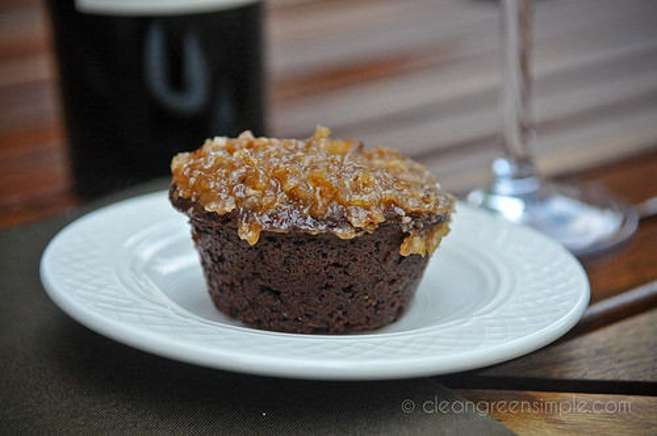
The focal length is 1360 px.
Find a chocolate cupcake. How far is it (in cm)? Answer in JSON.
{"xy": [309, 230], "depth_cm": 38.1}
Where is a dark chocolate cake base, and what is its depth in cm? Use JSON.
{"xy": [305, 277], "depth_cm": 39.8}
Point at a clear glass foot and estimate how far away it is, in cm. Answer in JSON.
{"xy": [561, 212], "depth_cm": 52.2}
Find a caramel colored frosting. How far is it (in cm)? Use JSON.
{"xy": [313, 188], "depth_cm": 38.5}
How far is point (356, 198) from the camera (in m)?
0.38
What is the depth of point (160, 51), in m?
0.55
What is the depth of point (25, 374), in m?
0.38
